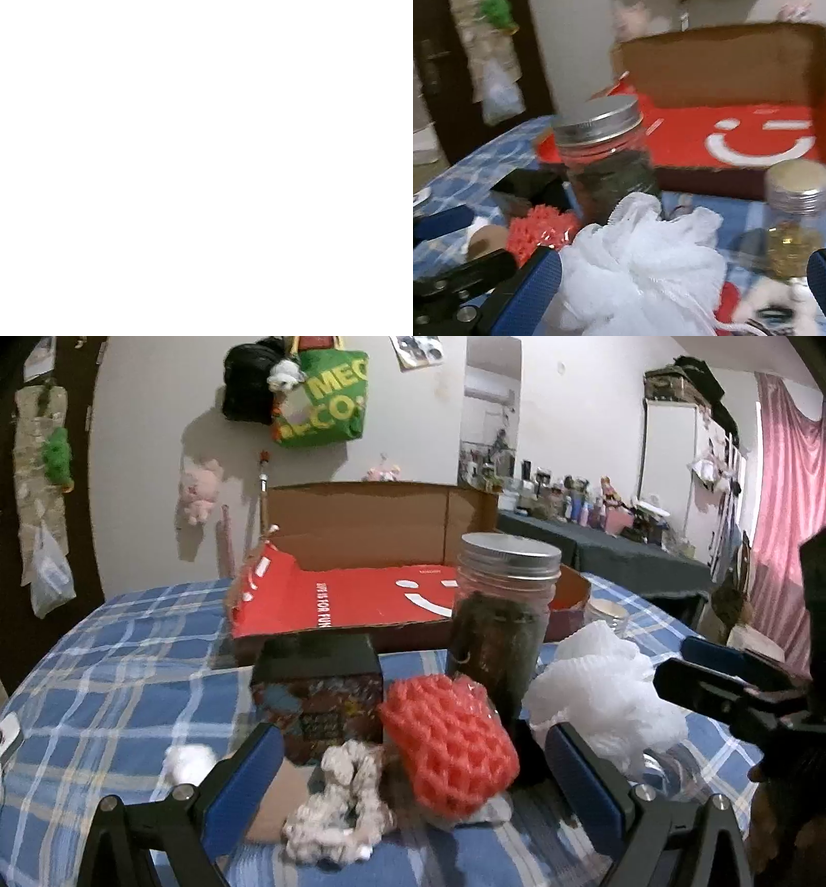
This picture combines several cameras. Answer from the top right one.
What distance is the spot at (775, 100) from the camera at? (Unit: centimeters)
43.3 centimeters, roughly.
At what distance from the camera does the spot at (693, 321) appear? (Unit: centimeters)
Looks like 11.4 centimeters.
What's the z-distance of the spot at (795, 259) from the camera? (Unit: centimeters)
It's 16.4 centimeters away.
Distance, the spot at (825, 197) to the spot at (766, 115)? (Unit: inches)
Close to 12.2 inches.
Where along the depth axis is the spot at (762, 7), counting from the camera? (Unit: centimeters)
Roughly 102.5 centimeters.
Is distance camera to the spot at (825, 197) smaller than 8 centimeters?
No
